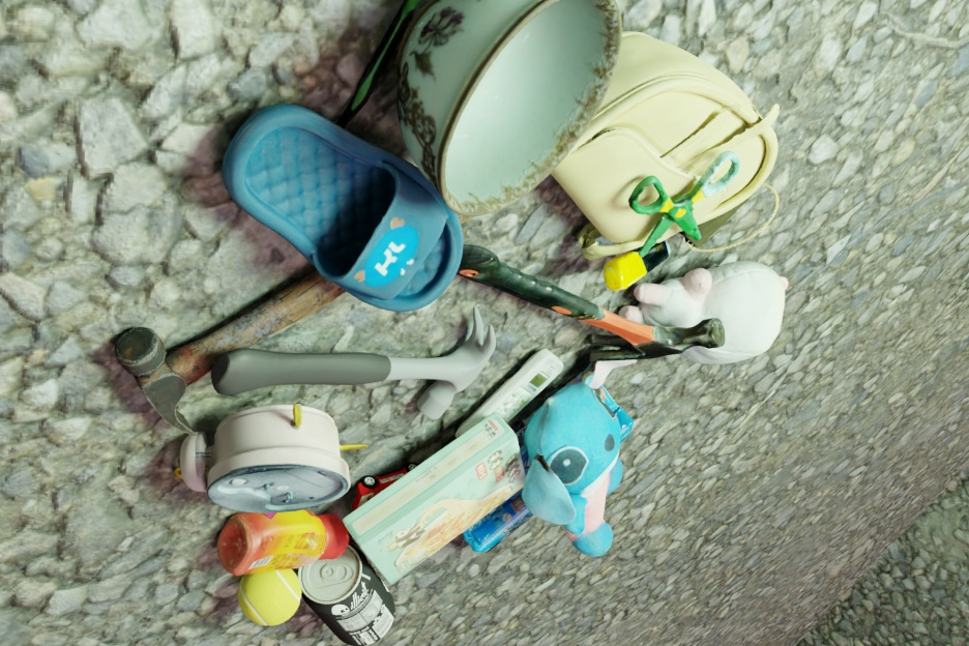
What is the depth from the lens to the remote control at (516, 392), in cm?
100.3
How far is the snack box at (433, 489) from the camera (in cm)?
100.7
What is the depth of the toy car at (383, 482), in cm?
100.3
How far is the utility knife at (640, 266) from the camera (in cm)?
90.8
